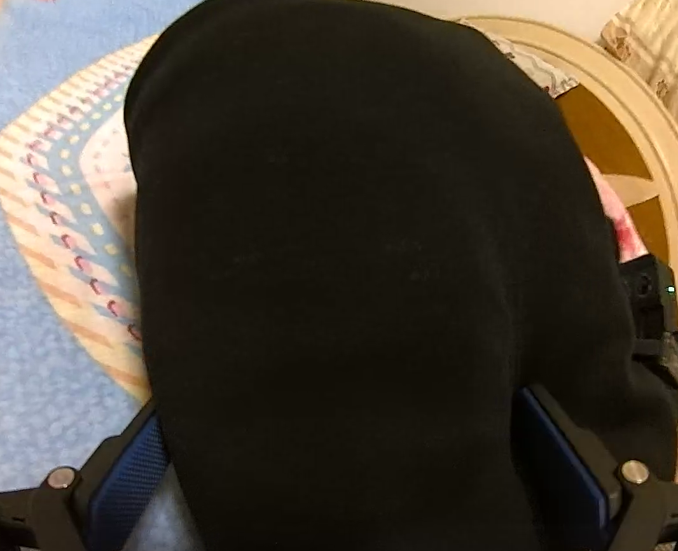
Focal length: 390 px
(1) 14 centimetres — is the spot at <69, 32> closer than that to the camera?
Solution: no
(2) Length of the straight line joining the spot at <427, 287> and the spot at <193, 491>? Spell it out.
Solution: eight centimetres
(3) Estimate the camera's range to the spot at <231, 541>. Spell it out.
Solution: eight centimetres
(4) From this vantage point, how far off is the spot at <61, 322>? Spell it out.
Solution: twelve centimetres
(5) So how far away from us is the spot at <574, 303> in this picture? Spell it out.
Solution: ten centimetres
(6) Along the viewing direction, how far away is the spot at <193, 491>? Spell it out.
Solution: nine centimetres
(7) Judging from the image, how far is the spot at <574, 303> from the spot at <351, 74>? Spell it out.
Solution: nine centimetres
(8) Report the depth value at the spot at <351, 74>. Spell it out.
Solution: nine centimetres
